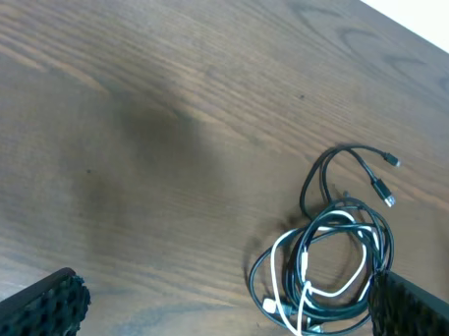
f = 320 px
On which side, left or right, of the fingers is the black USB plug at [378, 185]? right
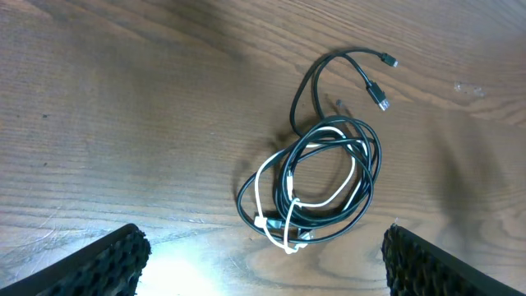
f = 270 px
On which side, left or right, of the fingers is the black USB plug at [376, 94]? right
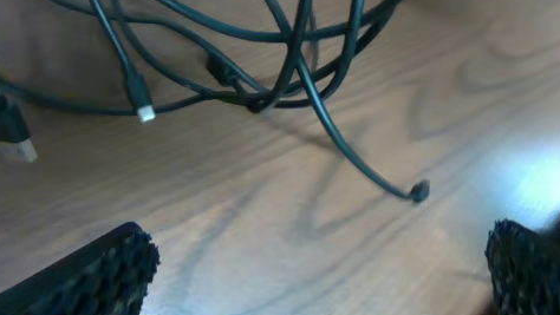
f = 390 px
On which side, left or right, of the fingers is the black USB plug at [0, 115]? left
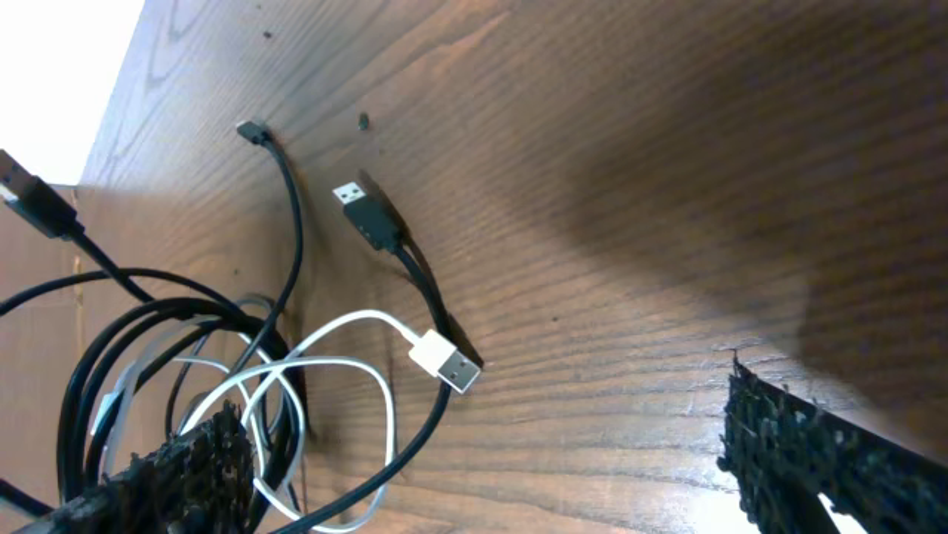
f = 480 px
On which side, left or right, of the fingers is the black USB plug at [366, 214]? left
